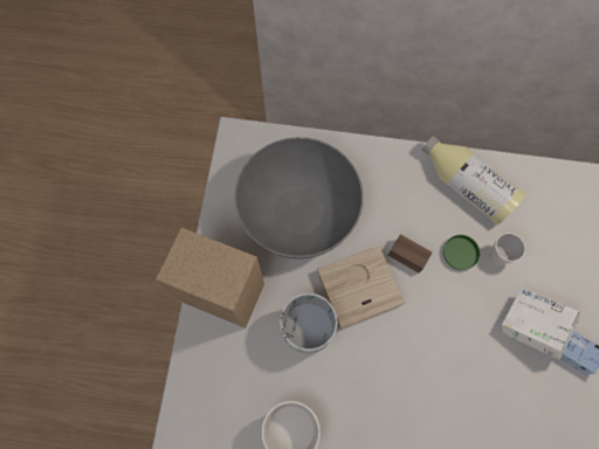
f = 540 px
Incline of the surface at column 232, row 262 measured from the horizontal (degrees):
0 deg
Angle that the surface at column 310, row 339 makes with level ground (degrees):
0 deg
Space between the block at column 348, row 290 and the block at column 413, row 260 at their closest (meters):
0.01 m
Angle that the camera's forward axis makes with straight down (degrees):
18 deg
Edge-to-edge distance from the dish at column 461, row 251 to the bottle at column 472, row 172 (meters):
0.04 m
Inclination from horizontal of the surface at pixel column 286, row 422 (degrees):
0 deg
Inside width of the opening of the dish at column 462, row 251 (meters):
0.05 m
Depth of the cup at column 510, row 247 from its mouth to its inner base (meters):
0.05 m
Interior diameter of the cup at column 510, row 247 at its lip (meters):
0.04 m
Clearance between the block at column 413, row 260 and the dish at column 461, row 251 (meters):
0.02 m
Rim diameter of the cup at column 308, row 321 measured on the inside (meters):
0.08 m
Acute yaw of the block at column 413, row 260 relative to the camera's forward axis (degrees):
59 deg
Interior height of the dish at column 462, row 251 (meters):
0.01 m
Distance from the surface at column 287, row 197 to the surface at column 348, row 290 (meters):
0.19 m
